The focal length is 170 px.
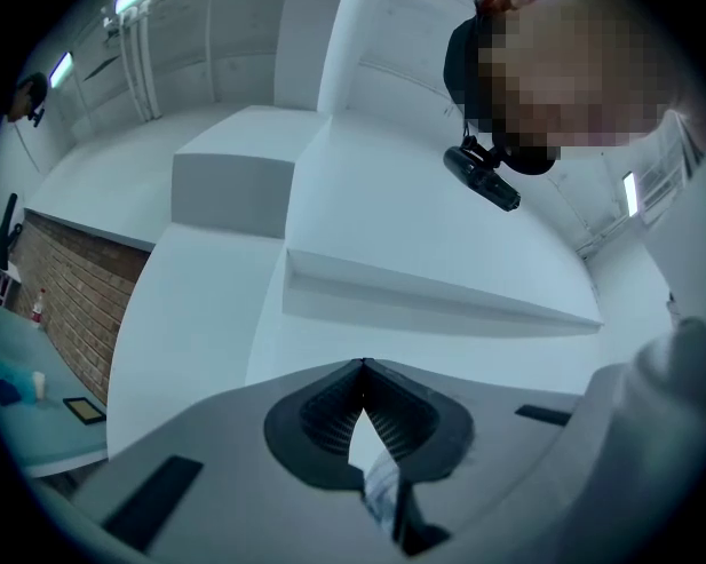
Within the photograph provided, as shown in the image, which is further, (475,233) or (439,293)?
(475,233)

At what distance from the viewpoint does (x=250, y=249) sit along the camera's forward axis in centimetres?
39.0

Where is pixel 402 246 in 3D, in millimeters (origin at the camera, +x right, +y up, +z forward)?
(160, 116, 543)

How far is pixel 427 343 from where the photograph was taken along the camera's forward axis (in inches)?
22.62

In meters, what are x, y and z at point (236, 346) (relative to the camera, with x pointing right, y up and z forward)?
(-0.233, -0.129, 0.299)

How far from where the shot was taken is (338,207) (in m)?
0.550

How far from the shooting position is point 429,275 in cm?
52.1

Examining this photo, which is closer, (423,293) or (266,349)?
(266,349)

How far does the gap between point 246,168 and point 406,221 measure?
1.750 feet

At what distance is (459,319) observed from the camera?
0.647 meters

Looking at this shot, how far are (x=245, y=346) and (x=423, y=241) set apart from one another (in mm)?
604

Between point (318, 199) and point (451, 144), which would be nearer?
point (318, 199)

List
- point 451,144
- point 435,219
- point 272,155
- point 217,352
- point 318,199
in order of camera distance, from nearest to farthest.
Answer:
point 217,352 < point 272,155 < point 318,199 < point 435,219 < point 451,144

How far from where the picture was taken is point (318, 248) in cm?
46.7

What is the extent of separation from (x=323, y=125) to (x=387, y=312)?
2.379 feet

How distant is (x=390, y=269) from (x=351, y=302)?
0.177 m

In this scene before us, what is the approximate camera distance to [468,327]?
0.641 meters

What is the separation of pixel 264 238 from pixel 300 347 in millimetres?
321

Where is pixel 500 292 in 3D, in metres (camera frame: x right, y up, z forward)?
(0.605, -0.046, 0.579)

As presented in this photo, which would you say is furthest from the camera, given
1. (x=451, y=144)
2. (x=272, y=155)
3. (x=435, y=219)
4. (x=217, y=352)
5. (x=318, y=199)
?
(x=451, y=144)

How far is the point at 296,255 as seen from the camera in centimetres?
47.2

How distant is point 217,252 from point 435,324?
73.5cm

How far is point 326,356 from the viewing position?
49.0 cm
